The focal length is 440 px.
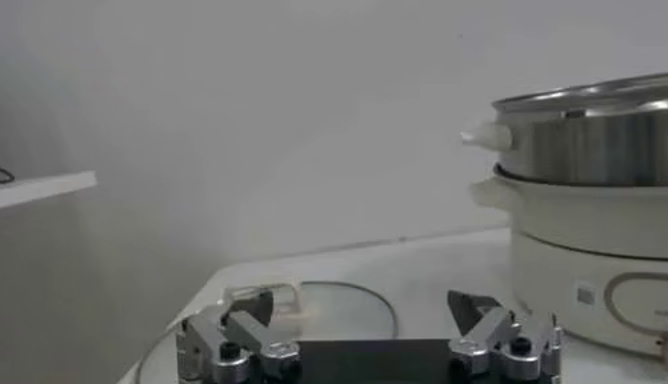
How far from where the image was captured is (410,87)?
71.0 centimetres

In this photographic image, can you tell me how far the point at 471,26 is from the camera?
0.685 metres

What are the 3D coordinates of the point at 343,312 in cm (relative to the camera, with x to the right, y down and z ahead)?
(1.1, 14.5, 52.5)

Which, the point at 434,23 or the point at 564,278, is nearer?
the point at 564,278

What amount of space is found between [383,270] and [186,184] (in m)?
0.372

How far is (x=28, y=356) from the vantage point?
33.62 inches

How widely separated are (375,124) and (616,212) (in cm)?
43.8

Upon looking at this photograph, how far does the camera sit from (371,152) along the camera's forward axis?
2.410ft

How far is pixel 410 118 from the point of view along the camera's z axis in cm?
72.0

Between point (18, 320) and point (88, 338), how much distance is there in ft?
0.464

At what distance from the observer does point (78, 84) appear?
2.423ft

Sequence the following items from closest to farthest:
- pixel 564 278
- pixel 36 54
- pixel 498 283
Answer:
pixel 564 278, pixel 498 283, pixel 36 54

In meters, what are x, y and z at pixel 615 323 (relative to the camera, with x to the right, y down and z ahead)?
(0.225, 0.105, 0.346)

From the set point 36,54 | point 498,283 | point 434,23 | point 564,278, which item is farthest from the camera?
point 36,54

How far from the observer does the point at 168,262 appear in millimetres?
795

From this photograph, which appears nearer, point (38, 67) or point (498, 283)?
point (498, 283)

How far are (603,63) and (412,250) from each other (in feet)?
1.368

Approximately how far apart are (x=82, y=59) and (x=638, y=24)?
0.888 metres

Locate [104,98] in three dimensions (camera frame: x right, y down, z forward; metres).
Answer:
(-0.386, -0.158, 0.741)

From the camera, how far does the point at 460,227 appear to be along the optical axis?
2.460ft

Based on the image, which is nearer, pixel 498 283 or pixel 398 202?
pixel 498 283

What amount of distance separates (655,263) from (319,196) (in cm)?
50.8

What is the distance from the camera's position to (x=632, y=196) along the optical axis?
321 millimetres
